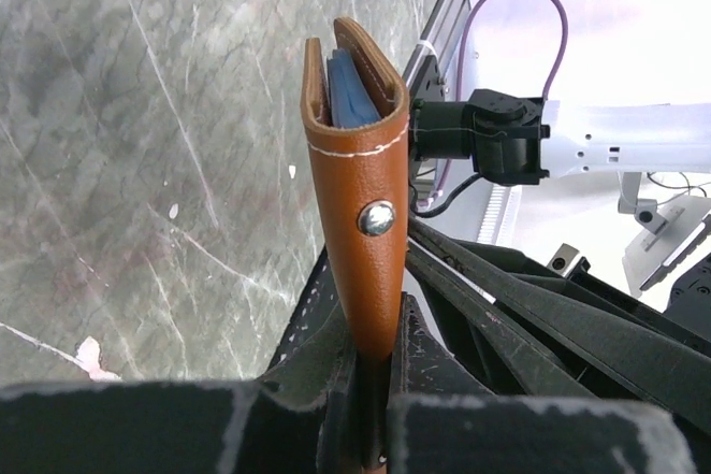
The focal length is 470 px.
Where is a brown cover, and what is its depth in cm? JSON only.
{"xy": [360, 156], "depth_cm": 6.9}
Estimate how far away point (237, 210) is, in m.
0.290
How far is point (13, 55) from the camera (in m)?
0.173
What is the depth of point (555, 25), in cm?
67.6
